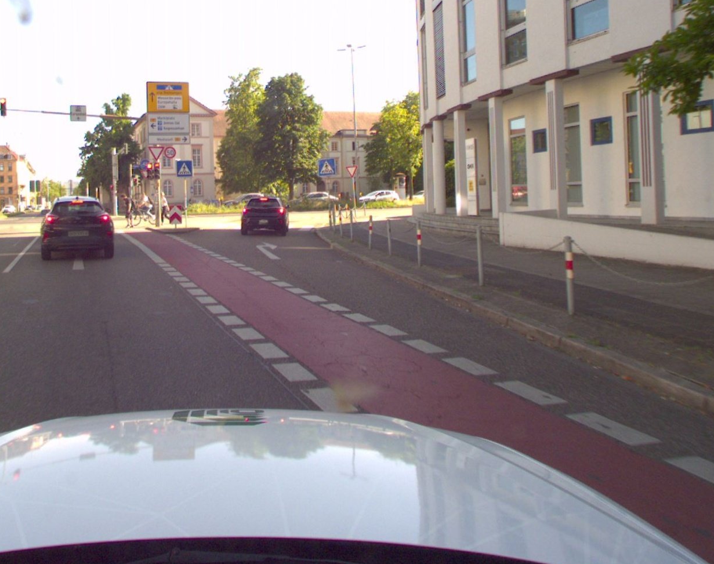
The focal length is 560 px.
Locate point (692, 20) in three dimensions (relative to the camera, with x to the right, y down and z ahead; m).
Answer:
(3.37, -2.74, 6.65)

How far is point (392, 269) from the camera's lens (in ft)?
38.2

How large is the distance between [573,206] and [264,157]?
53229mm

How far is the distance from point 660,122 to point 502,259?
4.24m

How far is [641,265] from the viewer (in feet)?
37.1

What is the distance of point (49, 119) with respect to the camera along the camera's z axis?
22.4 m

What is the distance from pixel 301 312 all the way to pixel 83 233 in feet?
24.1

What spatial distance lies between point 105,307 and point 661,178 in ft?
41.7

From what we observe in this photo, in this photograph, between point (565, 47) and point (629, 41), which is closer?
point (629, 41)

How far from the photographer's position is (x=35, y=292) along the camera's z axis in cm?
813

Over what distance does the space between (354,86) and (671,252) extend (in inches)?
1673

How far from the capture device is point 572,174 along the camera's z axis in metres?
17.1

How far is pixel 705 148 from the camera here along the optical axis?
13784mm

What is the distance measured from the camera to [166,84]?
24760 millimetres

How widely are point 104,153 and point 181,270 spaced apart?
60.7 metres

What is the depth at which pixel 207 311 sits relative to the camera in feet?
24.0

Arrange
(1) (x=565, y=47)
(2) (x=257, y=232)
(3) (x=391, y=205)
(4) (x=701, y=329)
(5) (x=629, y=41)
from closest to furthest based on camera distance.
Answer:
(4) (x=701, y=329), (5) (x=629, y=41), (1) (x=565, y=47), (2) (x=257, y=232), (3) (x=391, y=205)

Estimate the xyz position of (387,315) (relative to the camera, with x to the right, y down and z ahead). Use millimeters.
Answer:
(281, 403, 7692)

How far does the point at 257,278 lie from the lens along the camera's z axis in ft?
34.1

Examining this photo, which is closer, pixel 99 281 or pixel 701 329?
pixel 701 329

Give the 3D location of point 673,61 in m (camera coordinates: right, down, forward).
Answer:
(3.45, -2.53, 7.26)

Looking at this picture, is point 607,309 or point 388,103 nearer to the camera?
point 607,309

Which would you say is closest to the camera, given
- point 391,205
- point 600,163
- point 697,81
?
point 697,81
